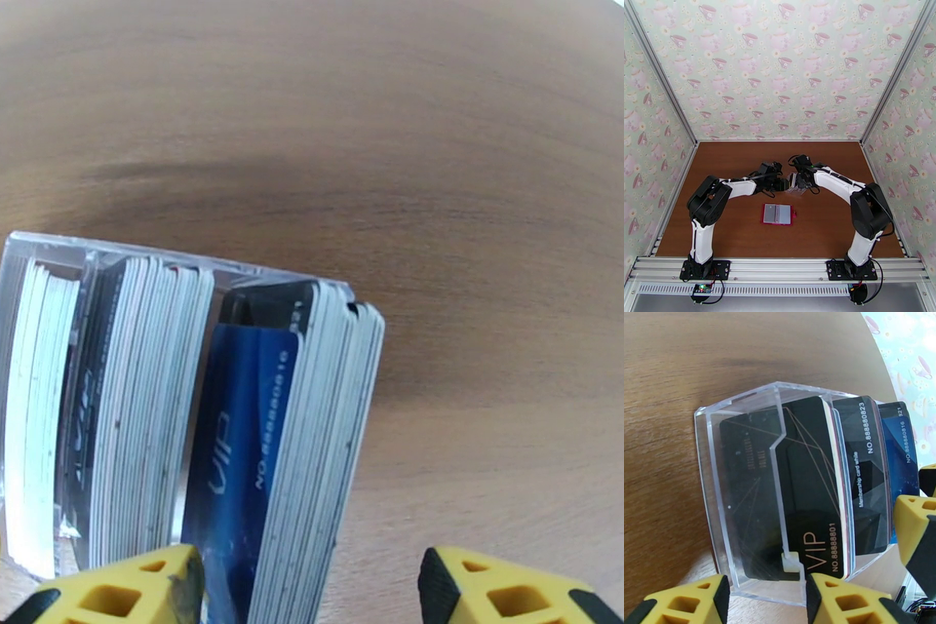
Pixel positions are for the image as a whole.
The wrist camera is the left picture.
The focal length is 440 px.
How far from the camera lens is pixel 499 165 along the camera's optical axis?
0.605 feet

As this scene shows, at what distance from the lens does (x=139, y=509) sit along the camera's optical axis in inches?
3.48

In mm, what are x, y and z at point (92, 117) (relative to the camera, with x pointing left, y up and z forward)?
(96, 86, 154)

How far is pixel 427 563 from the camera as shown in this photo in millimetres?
83

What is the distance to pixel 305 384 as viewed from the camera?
8.4 centimetres

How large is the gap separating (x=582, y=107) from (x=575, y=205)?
7.7 cm

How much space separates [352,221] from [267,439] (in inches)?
4.23

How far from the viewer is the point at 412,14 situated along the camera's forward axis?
0.601 ft

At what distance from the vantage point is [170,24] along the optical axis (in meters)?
0.16

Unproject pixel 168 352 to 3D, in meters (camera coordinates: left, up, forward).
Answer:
(0.032, -0.009, 0.092)

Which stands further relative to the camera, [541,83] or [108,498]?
[541,83]

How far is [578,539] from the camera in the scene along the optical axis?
180 millimetres

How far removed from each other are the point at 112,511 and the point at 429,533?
137 millimetres

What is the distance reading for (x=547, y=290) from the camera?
183 mm

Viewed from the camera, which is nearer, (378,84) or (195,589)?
(195,589)

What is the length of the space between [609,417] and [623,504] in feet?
0.21

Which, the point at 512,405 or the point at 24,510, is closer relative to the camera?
the point at 24,510
